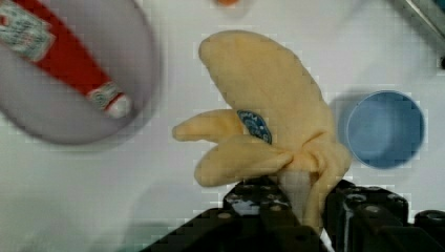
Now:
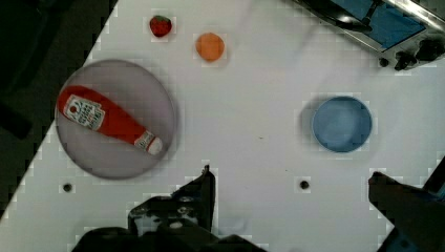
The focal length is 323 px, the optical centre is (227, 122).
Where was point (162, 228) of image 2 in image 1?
on the gripper
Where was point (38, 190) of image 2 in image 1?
out of view
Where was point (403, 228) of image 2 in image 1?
on the gripper
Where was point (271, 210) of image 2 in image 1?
out of view
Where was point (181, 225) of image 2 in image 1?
on the gripper
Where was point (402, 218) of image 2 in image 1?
on the gripper
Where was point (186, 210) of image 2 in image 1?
on the gripper
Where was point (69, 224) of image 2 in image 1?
out of view
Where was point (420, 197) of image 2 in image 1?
on the gripper
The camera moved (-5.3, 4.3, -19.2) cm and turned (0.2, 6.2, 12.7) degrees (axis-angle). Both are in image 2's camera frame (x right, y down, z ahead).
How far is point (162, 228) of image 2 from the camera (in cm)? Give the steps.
Match in image 1: it moves with the camera, so can't triangulate
Estimated depth ≈ 10.2 cm
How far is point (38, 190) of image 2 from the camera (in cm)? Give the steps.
Match in image 1: out of view, so can't triangulate
Estimated depth ≈ 58.1 cm
